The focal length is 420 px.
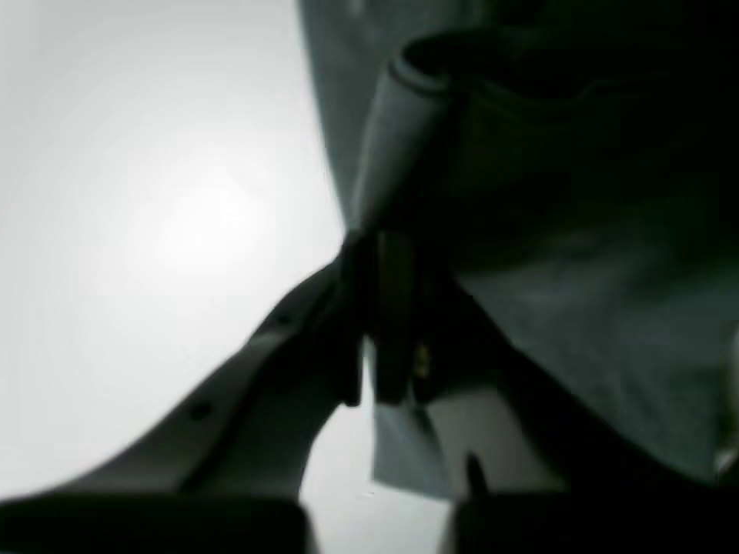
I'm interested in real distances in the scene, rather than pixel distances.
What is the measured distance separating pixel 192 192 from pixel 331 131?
5.7 centimetres

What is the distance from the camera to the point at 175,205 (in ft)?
0.52

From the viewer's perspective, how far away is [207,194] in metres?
0.15

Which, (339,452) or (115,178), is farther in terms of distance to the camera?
(339,452)

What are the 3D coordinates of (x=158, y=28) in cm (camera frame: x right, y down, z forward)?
(-6.4, -7.5, 12.9)

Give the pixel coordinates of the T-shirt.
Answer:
[573,308]

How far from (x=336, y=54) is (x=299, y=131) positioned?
2.6cm

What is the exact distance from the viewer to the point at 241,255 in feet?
0.54

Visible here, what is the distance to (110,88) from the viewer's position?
0.14 metres

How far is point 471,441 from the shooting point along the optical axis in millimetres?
78

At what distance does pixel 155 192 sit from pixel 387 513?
0.681ft

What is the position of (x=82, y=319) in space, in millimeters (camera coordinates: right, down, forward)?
(-127, 19, 189)

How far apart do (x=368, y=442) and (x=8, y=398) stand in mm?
188

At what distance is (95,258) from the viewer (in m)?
0.17

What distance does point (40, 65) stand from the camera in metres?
0.14

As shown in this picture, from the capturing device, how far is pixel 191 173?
151mm

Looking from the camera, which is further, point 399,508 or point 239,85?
point 399,508
